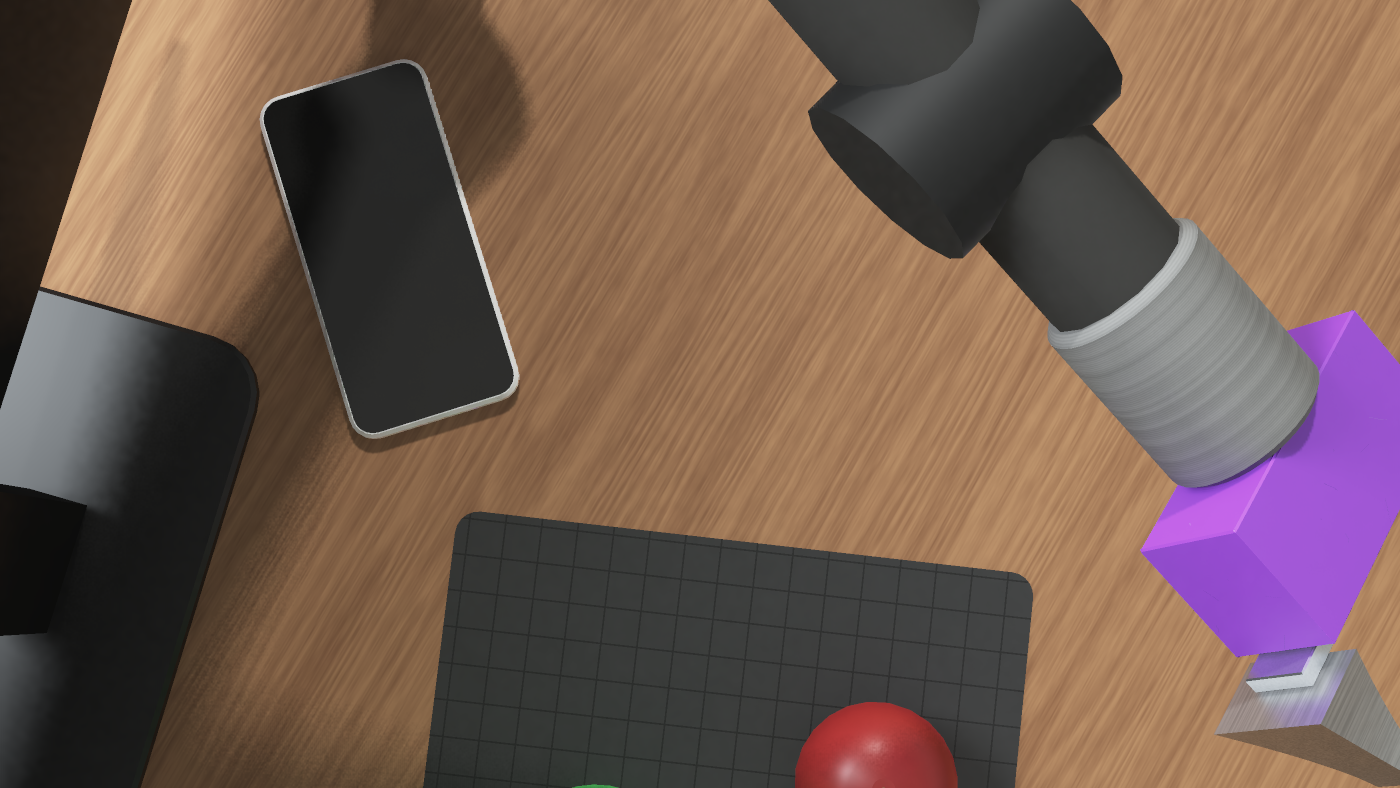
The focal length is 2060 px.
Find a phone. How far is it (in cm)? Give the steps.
Position in the image: (389, 249)
Opposite edges: (335, 79), (441, 418)
Span in the image = √((441 - 335)² + (418 - 79)²) = 355 px
Physical span ≈ 15.2 cm
Depth = focal length × physical span / span in the image = 2060 × 15.2 / 355 = 88.2 cm
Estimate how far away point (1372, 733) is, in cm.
60.8
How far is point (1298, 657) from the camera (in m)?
0.61
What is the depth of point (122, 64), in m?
0.89
